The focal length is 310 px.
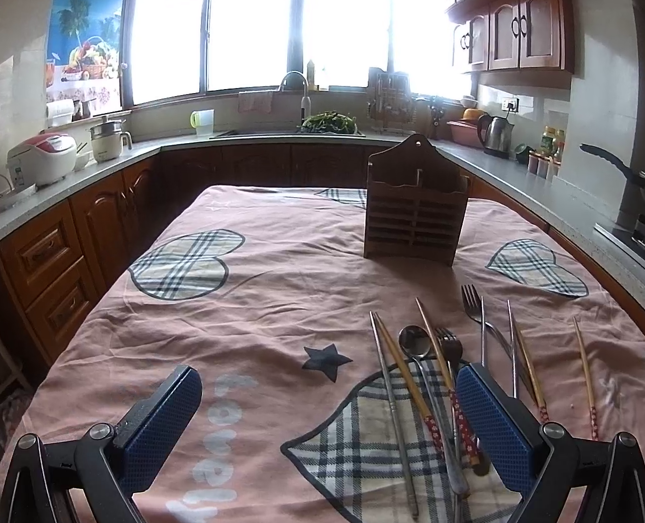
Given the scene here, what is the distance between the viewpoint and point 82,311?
0.89 meters

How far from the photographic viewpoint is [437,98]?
5.269 feet

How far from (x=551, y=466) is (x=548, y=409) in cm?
24.8

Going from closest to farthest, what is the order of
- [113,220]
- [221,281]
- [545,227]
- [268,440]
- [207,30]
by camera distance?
[268,440] → [221,281] → [545,227] → [113,220] → [207,30]

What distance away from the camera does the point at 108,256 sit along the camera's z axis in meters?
1.06

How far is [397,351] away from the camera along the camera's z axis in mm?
284

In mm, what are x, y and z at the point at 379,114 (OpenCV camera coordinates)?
(330, -868, 1654)

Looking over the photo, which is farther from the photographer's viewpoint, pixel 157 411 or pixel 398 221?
pixel 398 221

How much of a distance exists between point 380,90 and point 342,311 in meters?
1.67

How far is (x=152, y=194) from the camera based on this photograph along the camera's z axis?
1383 mm

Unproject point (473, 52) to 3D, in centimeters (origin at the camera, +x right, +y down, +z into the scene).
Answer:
(85.0, -120.6, 131.2)

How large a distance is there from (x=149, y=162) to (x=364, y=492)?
159.5cm

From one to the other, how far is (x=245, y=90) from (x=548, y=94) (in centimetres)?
187.2

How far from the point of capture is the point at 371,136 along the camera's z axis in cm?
148.5

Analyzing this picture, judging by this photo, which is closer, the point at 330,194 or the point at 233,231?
the point at 233,231

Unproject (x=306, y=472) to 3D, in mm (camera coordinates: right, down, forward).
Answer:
(-12, 147, 180)

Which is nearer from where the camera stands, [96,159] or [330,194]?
[330,194]

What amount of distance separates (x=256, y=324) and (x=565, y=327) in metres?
0.38

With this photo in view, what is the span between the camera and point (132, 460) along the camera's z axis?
0.184 ft

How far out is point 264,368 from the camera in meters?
0.26

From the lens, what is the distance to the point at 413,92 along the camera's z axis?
5.584 feet

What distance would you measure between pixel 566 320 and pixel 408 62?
2.12m

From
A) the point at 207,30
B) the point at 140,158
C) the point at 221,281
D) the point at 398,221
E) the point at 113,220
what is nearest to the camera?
the point at 221,281
